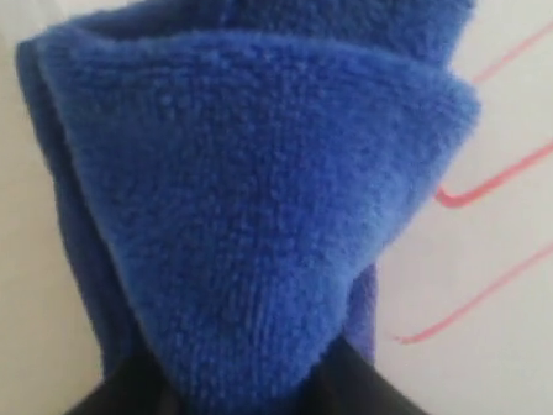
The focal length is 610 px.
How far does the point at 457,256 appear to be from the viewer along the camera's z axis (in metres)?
0.15

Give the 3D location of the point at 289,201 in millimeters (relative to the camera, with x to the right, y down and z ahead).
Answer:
(2, -1, 85)

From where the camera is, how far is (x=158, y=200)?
8.7 cm

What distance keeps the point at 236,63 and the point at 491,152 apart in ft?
0.29

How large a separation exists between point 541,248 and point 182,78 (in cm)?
10.8

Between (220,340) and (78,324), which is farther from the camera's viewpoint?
(78,324)

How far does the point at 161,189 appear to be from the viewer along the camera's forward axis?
0.09 metres

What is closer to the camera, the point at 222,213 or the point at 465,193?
the point at 222,213

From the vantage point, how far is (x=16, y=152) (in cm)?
14.6

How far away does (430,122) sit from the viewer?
0.296 ft

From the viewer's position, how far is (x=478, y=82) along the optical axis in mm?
144

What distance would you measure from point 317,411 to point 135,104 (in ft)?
0.15

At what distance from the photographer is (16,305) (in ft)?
0.50

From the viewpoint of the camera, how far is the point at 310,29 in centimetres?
8.7

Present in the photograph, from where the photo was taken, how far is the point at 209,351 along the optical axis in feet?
0.29

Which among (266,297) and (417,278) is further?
(417,278)

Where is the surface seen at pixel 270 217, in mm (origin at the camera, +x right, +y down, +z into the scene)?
(-1, 1, 85)

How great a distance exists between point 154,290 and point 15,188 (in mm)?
76

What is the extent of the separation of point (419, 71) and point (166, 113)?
0.118ft

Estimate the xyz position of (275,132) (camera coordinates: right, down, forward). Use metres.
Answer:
(0.000, -0.010, 0.082)
